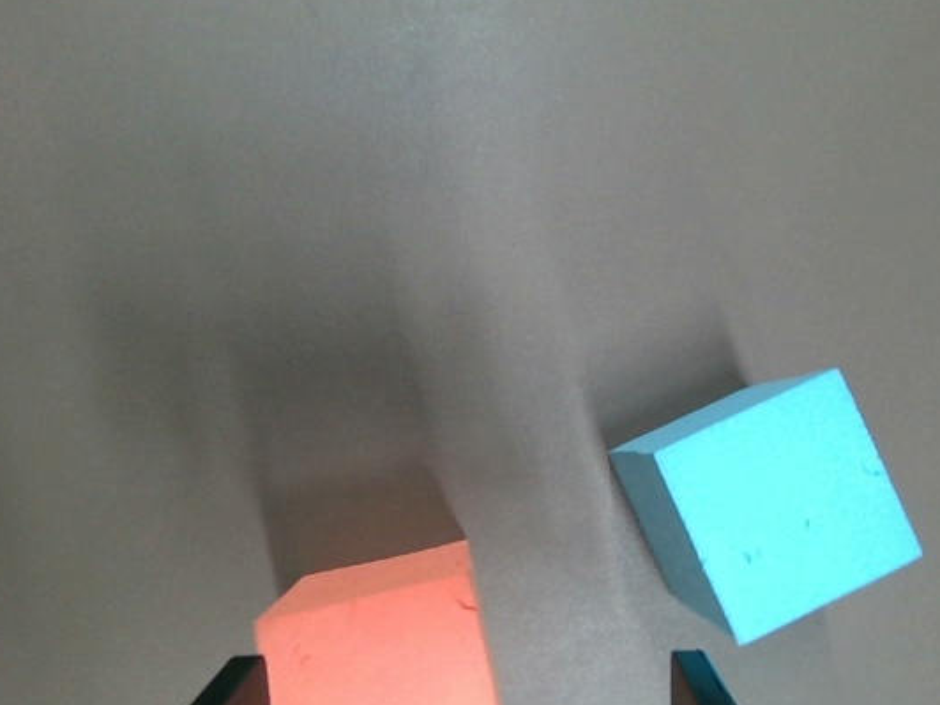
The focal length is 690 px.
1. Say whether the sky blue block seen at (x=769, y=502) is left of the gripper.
nope
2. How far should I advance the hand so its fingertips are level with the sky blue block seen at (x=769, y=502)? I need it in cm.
2.6
